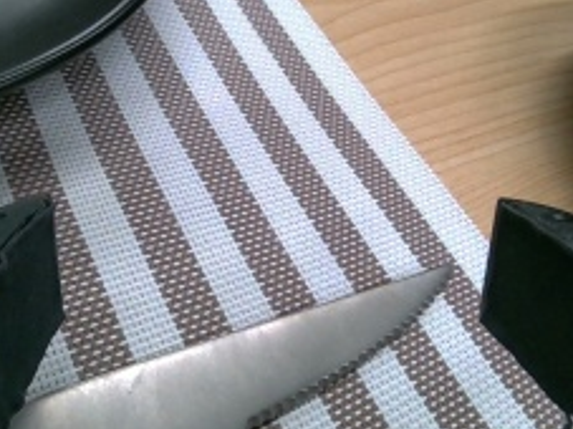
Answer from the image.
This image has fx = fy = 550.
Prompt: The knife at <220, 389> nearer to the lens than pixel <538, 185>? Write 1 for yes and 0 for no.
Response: 1

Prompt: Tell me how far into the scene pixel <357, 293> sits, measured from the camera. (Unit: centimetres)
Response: 14

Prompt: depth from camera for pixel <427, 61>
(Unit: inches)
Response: 8

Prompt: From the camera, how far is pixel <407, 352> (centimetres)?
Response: 14

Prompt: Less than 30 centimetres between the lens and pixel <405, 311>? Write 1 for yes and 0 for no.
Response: 1

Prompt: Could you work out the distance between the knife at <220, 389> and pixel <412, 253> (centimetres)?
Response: 7

